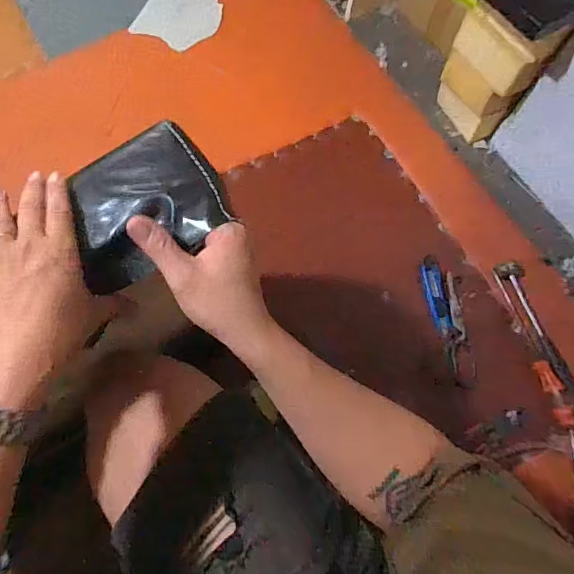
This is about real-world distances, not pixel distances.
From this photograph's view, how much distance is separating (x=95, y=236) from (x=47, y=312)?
0.079 m

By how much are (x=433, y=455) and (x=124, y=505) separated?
0.302 m

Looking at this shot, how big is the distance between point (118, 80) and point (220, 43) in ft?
0.871

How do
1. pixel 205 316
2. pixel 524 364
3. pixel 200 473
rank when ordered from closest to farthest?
pixel 205 316 < pixel 200 473 < pixel 524 364

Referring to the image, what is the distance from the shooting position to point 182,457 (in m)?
0.497

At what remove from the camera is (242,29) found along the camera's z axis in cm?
106.8

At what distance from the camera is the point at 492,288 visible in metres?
0.907

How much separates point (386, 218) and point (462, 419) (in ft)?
1.273

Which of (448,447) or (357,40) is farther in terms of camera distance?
(357,40)

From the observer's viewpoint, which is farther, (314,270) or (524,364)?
(314,270)

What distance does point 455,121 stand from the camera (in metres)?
0.960

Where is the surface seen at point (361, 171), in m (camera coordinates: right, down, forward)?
(0.153, -0.247, 0.973)

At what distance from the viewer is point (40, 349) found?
12.68 inches

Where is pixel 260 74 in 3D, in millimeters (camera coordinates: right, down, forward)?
(-65, -515, 1059)

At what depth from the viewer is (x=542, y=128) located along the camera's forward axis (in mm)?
868

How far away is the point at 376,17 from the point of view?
3.371 feet

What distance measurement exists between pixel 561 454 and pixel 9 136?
1210 mm

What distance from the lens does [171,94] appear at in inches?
40.49

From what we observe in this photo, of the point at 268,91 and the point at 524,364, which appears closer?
the point at 524,364

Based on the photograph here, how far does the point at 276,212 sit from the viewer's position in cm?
101.7

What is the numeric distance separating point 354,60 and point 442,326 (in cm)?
62.4

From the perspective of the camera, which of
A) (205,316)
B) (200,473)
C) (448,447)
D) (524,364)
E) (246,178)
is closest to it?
(205,316)

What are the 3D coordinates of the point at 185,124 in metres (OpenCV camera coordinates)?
(-0.244, -0.392, 1.051)
